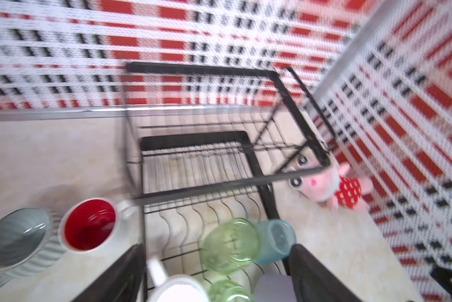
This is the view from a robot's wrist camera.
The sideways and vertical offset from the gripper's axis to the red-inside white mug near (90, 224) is 0.24 m to the left and 0.18 m down.
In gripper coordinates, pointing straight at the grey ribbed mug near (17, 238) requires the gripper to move down.
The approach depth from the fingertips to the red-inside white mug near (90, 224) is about 0.18 m.
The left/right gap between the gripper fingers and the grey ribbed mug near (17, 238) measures 0.34 m to the left.
